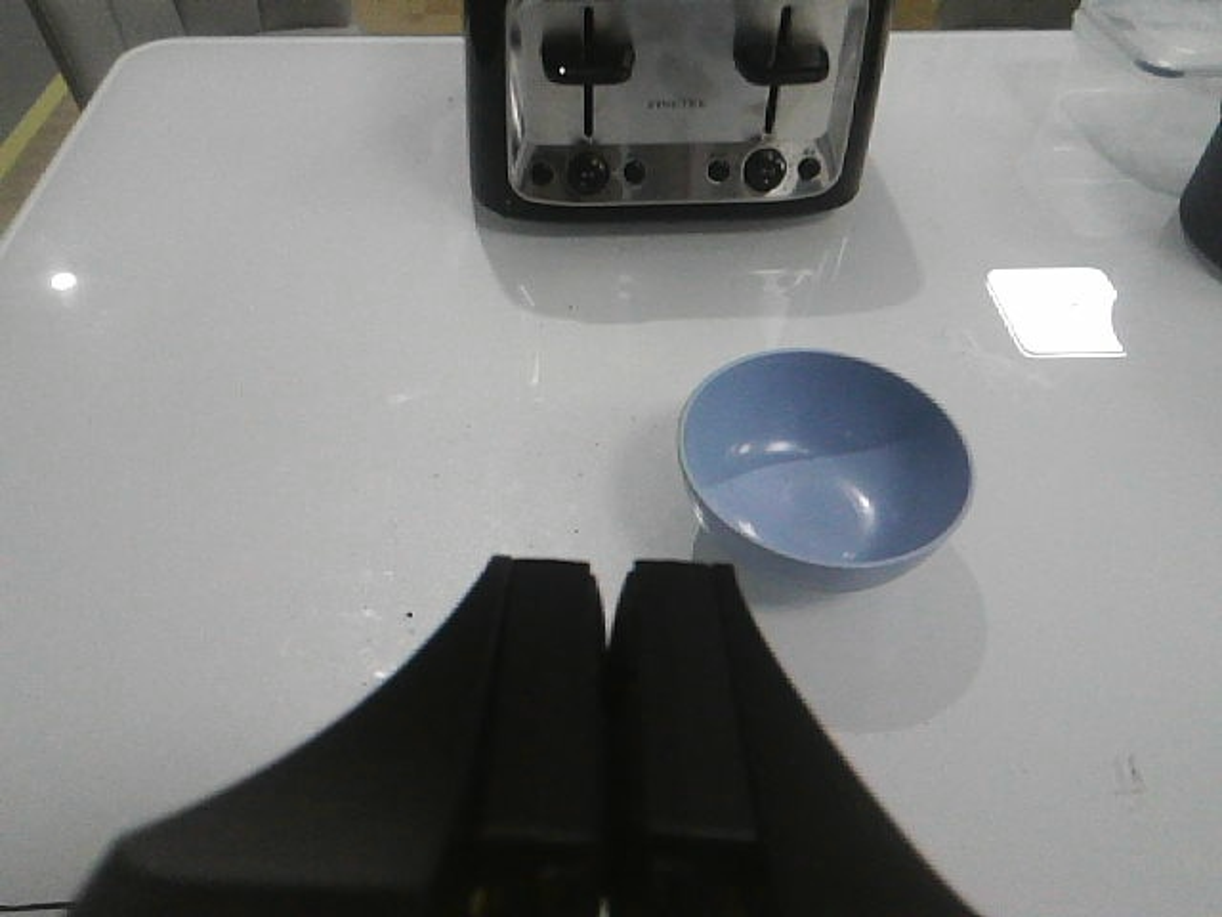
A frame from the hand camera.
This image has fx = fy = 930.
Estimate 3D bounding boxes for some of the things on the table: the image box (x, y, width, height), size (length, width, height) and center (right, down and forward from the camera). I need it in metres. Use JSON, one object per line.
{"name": "blue bowl", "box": [680, 350, 292, 240], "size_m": [0.132, 0.129, 0.054], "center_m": [0.096, 0.012, 0.451]}

